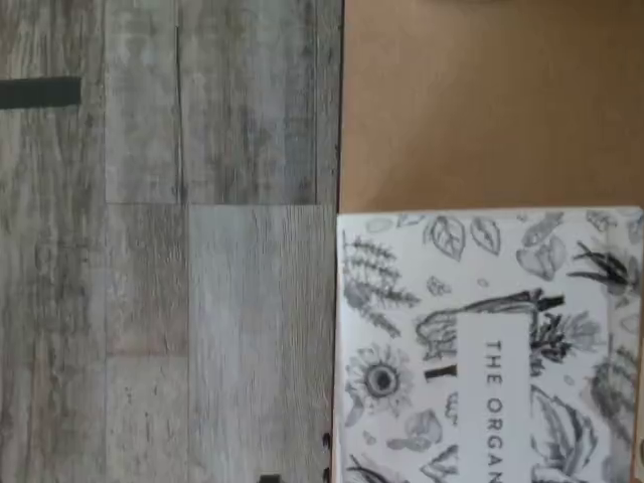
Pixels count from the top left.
Looking at this photo, what's the depth of point (510,442)? Round it. Answer: 0.12 metres
Looking at this photo, what's the depth of point (399,229)? Round it. Answer: 0.13 metres
Looking at this photo, what's the depth of point (322,113)? Round it. Answer: 0.38 metres
Looking at this photo, what's the depth of point (24,318)? Round it. Answer: 0.39 metres
